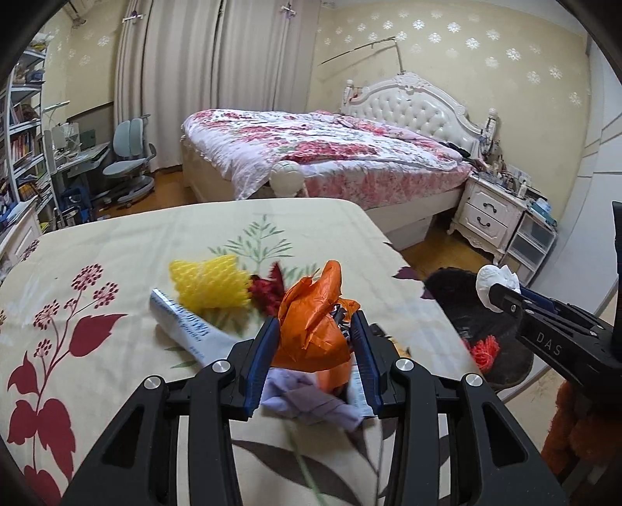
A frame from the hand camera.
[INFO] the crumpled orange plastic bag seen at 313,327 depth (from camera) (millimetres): 113
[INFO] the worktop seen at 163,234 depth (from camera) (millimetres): 303
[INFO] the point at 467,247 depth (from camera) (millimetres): 1659
